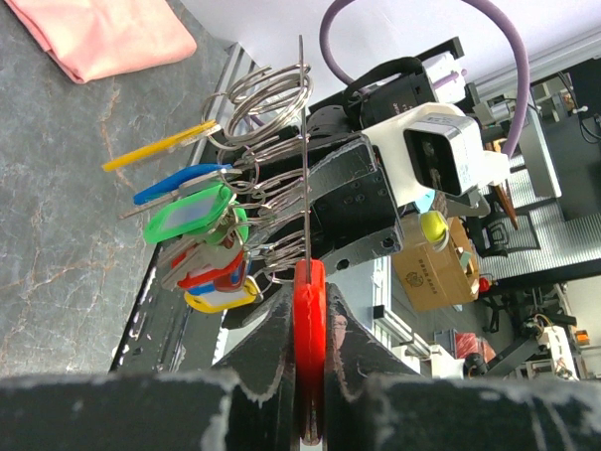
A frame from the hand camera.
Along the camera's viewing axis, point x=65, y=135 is 44 cm out.
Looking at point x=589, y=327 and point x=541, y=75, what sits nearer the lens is point x=541, y=75.
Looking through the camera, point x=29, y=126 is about 42 cm away.
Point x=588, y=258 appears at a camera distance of 364 cm.
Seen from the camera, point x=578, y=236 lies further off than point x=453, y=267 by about 82 cm.
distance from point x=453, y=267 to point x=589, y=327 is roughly 210 cm
